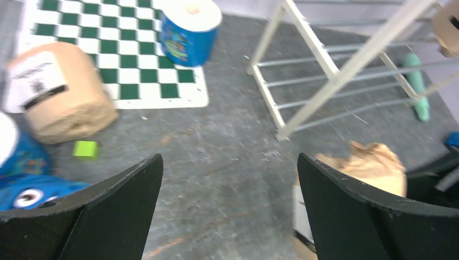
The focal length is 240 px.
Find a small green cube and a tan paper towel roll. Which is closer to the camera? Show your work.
Small green cube: at (85, 149), depth ~ 35.3 cm
Tan paper towel roll: at (67, 105), depth ~ 30.6 cm
Compare the depths: 30.6 < 35.3
Closer: tan paper towel roll
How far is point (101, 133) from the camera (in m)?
0.394
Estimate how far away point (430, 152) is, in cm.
59.6
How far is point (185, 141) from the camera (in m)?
0.429
